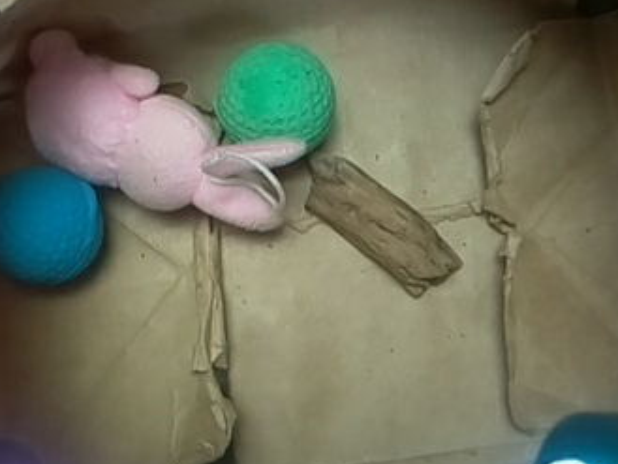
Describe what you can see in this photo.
A pink plush bunny lies on creased brown paper, with a green textured ball and a blue ball beside it. A rough brown piece that looks like wood or bark sits near the middle. Part of another blue rounded object shows in the bottom right corner.
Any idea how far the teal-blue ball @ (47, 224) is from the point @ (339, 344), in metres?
0.108 m
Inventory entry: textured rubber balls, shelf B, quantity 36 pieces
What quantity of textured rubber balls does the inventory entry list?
The entry lists 36 pieces.
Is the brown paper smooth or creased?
Creased and wrinkled
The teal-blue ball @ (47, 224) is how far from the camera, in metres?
0.194 m
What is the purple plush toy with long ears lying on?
The plush toy is pink, not purple, and it is lying on brown paper.
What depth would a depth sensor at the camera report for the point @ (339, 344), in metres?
0.224 m
